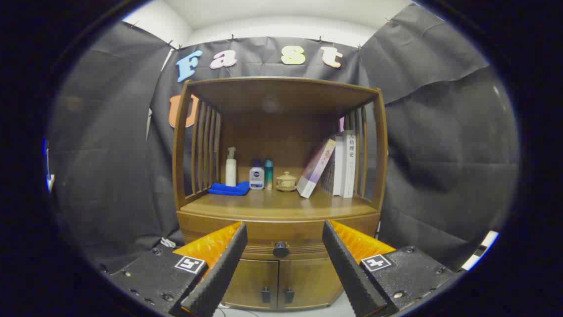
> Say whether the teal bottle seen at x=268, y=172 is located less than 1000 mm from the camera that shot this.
yep
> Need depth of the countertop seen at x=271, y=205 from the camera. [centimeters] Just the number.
45.9
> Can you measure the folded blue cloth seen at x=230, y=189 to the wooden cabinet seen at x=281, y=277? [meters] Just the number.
0.397
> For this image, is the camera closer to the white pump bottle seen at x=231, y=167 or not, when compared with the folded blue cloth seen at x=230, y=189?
nope
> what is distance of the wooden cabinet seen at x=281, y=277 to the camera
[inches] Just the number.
13.7
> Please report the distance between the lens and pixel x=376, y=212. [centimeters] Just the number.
36.1
